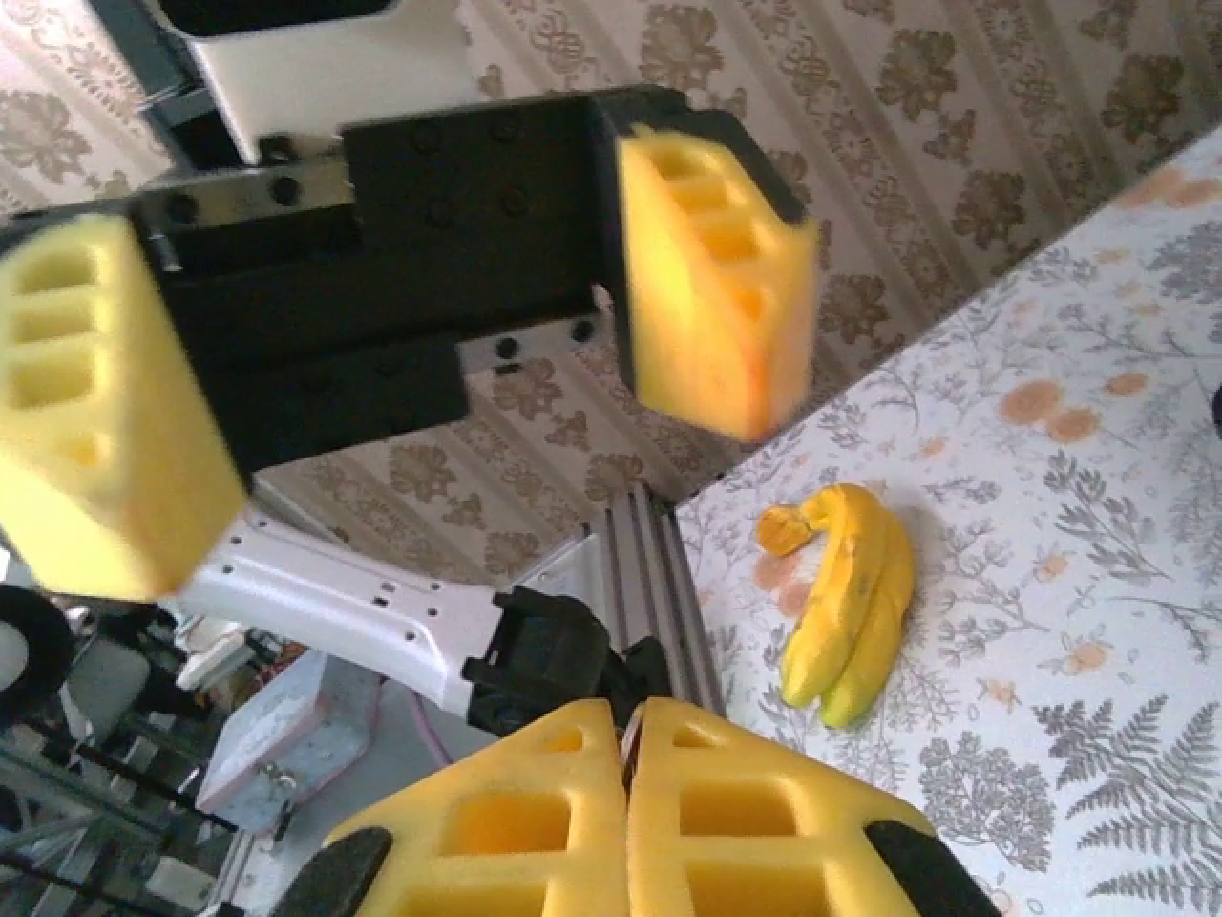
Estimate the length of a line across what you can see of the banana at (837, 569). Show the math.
Actual span ≈ 13.6 cm
Edge pixels: (825, 490), (861, 714)
Apparent span = √((861 - 825)² + (714 - 490)²) = 227 px
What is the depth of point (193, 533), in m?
0.111
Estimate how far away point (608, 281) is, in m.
0.172
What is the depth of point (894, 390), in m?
0.596
